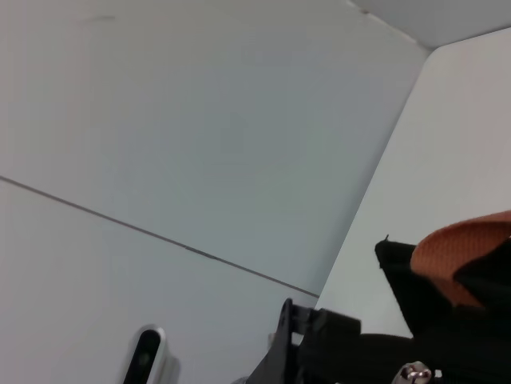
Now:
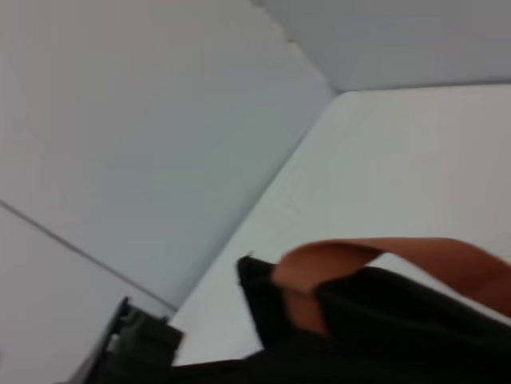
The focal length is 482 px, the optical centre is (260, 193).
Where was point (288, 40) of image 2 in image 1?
[366, 12]
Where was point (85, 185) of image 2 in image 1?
[211, 201]
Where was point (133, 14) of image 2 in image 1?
[216, 37]
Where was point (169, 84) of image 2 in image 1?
[262, 90]
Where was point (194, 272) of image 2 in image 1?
[324, 259]
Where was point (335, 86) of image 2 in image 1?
[425, 44]
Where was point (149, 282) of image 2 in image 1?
[286, 276]
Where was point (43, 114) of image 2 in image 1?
[162, 148]
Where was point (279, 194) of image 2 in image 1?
[390, 167]
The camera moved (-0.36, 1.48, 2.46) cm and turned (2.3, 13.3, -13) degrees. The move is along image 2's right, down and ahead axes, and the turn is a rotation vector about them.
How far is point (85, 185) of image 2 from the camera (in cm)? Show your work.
In image 1: (211, 201)
Lens distortion: small
Corrected for the turn = (211, 201) rotated by (-2.3, -13.3, 13) degrees = (91, 196)
Shift in y = 196 - 185 = 11 px
Pixels from centre = 196 - 193 = 3 px
Depth = (focal length * move down - pixels from centre * move ahead) / shift = (482 * 1.48 - 3 * 2.46) / 11 = (713.36 - 7.38) / 11 = 705.98 / 11 = 64.2 cm
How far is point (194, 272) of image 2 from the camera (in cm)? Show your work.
In image 1: (324, 259)
Lens distortion: small
Corrected for the turn = (324, 259) rotated by (-2.3, -13.3, 13) degrees = (194, 279)
Shift in y = 279 - 272 = 7 px, too small to triangulate
Estimated depth: about 73.1 cm
